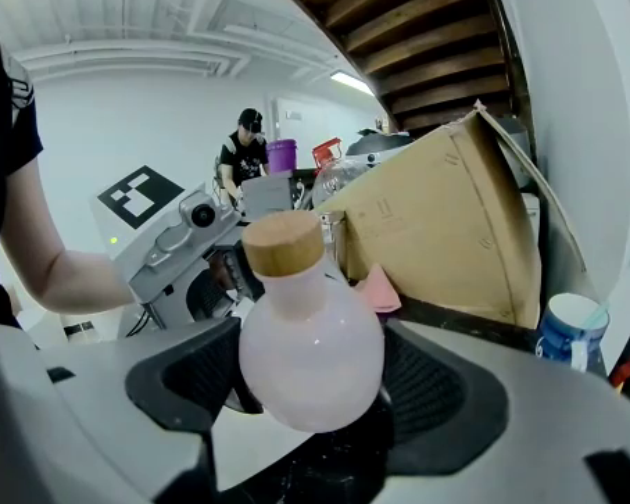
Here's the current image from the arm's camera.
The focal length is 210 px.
The spot at pixel (196, 193) is how far from the camera, in centimeters? Number only. 14.9
i need the depth for the bottle at (311, 353)
(in centimeters) Number only. 7.3
What distance separates the spot at pixel (242, 75) from the camera, in centimeters? Number only. 198.2
If I'm looking through this camera, how far away is the spot at pixel (215, 38), in centimeters? Number only. 123.9
Distance between the bottle at (311, 353) and the spot at pixel (204, 78) please
(in centimeters) Number only. 293.2
Between the spot at pixel (283, 375) and the spot at pixel (454, 256), which is nearer the lens? spot at pixel (283, 375)
Estimate the distance from the camera to the spot at pixel (204, 78). (in centimeters) Number only. 175.8
